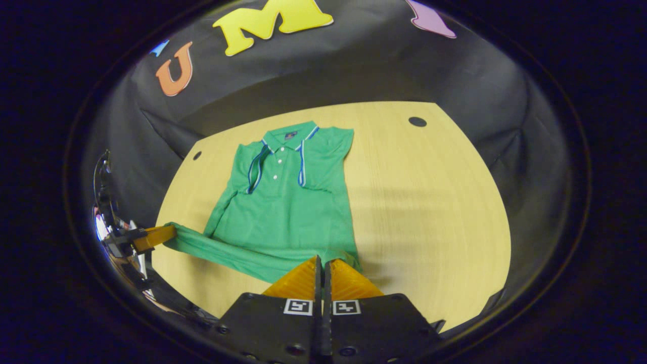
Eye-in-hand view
(1) In terms of distance to the camera, which is greater: the surface at x=350, y=251 or the surface at x=327, y=140?
Solution: surface at x=327, y=140
(2) In terms of distance to the camera, which is greater: the surface at x=257, y=244 or the surface at x=244, y=167?
Solution: surface at x=244, y=167
(3) In terms of distance to the camera, which is greater: the surface at x=249, y=73 or the surface at x=227, y=285?
Solution: surface at x=249, y=73
(4) In terms of distance to the camera, which is greater: the surface at x=278, y=112 or the shirt @ x=283, y=212?
Solution: surface at x=278, y=112
(5) What's the as-the-crow-flies distance from the surface at x=327, y=140 to the shirt @ x=283, y=212? (in cm) Number only.
Solution: 23
